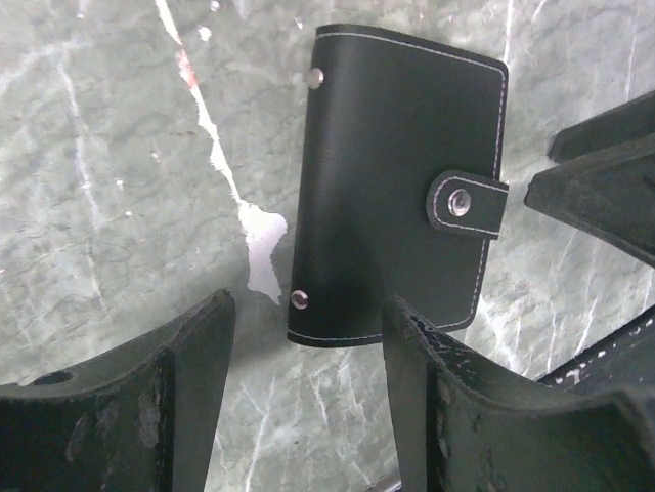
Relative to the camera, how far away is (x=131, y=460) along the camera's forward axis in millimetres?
70

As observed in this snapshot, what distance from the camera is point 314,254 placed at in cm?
14.8

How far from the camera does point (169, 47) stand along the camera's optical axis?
5.16 inches

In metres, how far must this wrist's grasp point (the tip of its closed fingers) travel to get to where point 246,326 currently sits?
0.027

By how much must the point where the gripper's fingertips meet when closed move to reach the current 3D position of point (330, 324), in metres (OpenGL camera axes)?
(0.008, -0.009, -0.006)

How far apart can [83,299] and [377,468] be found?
0.143 meters

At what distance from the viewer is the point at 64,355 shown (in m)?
0.137

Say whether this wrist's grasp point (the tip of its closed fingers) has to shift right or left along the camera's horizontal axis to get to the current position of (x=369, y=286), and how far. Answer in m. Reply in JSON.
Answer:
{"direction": "right", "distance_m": 0.022}

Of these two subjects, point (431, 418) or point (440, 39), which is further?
point (440, 39)

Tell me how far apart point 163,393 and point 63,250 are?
0.072m

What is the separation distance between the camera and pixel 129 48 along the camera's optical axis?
0.127 m

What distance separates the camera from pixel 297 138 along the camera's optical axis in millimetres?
152

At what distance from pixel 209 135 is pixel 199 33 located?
0.030 m

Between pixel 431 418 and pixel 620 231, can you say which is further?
pixel 620 231

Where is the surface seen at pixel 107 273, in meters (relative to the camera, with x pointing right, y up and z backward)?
(-0.069, -0.009, -0.137)

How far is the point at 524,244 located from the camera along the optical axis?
0.204 metres

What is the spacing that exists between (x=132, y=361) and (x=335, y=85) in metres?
0.099

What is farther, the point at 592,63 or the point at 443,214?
the point at 592,63

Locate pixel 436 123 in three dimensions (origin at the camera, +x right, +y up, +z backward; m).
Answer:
(0.038, 0.042, -0.153)

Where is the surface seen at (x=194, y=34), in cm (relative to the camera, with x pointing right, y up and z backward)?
(-4.0, 6.4, -13.3)

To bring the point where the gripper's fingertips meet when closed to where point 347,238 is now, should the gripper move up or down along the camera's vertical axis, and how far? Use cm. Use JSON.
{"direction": "up", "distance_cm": 2.1}

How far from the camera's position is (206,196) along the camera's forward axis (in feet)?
0.473

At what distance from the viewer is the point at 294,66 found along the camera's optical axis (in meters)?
0.146

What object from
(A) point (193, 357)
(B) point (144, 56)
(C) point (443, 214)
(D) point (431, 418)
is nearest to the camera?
(D) point (431, 418)

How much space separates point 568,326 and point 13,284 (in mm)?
241

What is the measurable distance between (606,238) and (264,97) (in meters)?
0.121

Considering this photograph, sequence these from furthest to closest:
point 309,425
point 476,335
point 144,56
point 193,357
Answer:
point 476,335, point 309,425, point 144,56, point 193,357
